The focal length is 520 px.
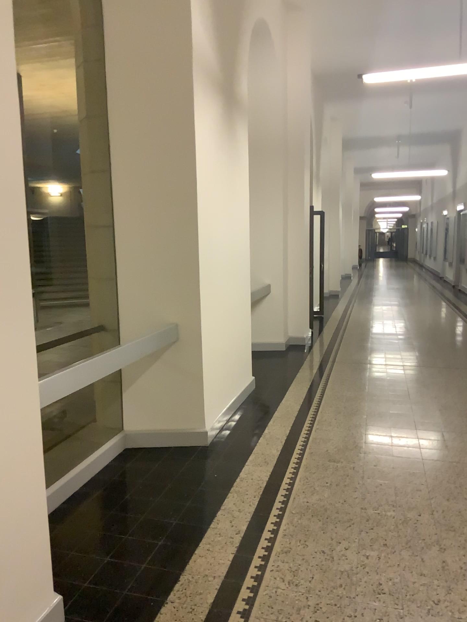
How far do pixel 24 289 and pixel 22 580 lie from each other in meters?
1.12

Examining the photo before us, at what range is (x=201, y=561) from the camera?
8.24 ft

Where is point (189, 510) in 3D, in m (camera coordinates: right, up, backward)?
(-0.25, -1.19, -2.99)

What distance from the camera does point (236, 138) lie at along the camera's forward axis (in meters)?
4.87

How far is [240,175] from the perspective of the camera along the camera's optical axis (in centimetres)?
499

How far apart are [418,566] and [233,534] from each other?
3.03 feet

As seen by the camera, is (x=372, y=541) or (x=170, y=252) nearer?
(x=372, y=541)

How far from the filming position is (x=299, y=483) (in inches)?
130

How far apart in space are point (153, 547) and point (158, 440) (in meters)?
1.36

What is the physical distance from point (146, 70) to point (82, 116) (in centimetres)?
57

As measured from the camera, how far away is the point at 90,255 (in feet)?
13.0

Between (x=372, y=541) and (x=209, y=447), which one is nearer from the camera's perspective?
(x=372, y=541)

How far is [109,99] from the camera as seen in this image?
3670 millimetres

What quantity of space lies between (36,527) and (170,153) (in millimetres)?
2627

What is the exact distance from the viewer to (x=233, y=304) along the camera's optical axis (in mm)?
4910

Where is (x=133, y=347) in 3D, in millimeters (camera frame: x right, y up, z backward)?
(-600, -263, -3137)

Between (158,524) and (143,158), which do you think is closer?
(158,524)

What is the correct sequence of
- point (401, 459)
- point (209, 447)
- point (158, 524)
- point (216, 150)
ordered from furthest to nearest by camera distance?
1. point (216, 150)
2. point (209, 447)
3. point (401, 459)
4. point (158, 524)

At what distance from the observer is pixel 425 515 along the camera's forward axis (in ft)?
9.51

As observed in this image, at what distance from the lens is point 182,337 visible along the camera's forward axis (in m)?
3.93

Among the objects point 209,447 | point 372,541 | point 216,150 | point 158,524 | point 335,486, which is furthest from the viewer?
point 216,150

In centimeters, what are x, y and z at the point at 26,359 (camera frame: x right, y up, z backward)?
(-77, -21, -192)

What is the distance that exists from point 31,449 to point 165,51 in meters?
2.88
